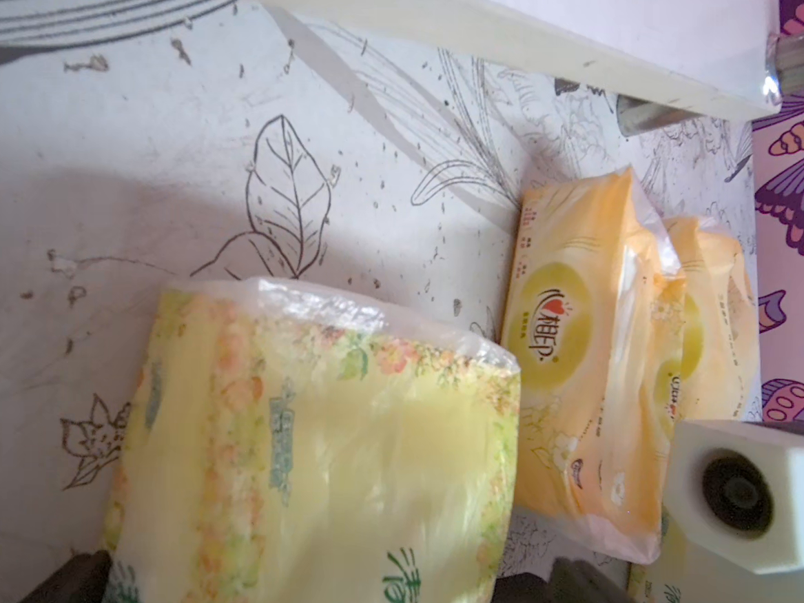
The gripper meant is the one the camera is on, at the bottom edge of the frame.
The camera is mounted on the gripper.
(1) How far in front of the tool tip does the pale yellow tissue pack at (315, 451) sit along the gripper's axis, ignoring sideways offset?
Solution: ~0.2 in.
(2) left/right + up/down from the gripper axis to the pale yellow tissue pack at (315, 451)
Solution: Left 0.1 in and up 1.1 in.
